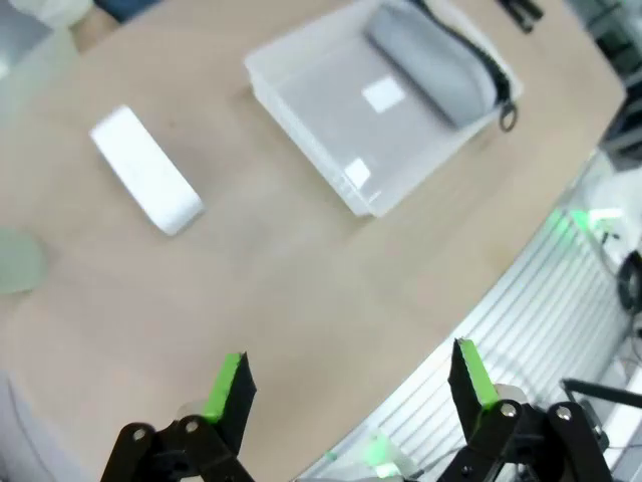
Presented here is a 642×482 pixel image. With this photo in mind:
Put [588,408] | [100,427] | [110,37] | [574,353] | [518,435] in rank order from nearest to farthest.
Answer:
[518,435]
[100,427]
[110,37]
[588,408]
[574,353]

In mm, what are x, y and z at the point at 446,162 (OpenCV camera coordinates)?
(166, -112, 454)

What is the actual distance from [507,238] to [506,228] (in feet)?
0.046

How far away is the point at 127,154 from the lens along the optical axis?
31.2 centimetres

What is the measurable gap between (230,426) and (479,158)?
0.476 m

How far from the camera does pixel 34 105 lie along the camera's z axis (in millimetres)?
357

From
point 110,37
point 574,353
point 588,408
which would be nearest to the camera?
point 110,37

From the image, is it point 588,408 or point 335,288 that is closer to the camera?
point 335,288

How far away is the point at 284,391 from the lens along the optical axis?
38.7cm

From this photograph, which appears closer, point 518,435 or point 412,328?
point 518,435

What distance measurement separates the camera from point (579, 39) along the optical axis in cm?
56.6

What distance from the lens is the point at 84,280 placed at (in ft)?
1.163

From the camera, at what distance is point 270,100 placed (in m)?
0.370

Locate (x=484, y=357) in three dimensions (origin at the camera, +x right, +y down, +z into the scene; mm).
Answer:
(297, 203, 599)

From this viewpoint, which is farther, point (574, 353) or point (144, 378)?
point (574, 353)

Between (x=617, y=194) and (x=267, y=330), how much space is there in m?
0.746

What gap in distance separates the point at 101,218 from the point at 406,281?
0.367m

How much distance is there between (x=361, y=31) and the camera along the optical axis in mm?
433

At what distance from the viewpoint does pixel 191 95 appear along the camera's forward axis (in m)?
0.400

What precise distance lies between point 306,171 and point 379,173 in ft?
0.295

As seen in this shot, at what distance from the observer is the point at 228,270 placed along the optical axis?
38.9 cm

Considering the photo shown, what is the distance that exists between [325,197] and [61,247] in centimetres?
32.2

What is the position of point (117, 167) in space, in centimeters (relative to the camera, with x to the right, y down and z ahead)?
(-19.7, -7.7, 30.9)
